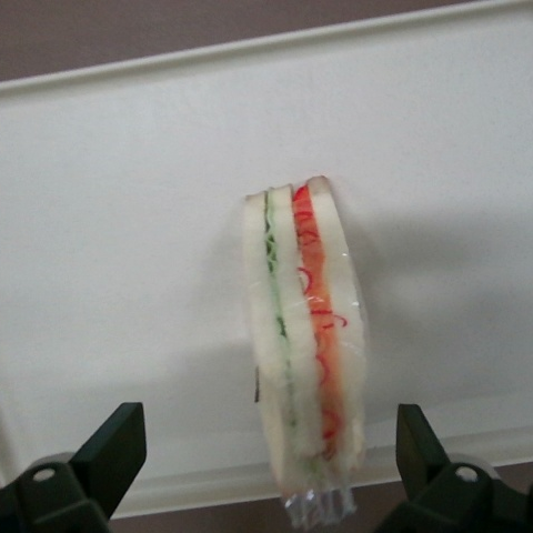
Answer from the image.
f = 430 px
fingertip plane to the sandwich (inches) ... 0.8
